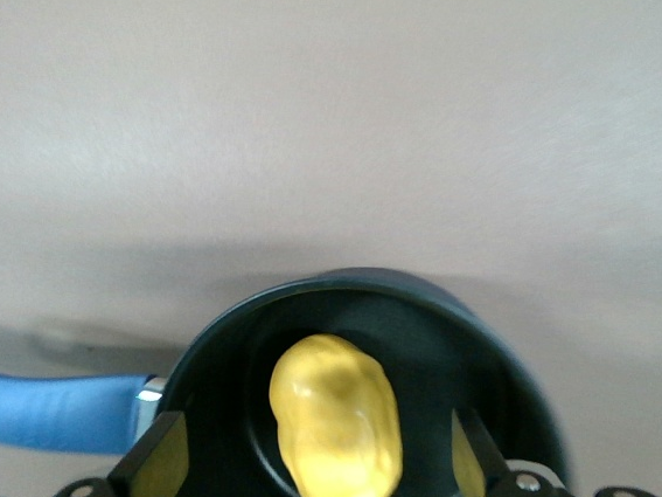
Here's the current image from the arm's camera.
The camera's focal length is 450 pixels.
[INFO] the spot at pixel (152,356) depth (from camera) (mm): 287
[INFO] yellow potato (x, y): (334,427)
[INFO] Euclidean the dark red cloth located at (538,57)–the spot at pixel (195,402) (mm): Not in frame
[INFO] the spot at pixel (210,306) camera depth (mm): 277
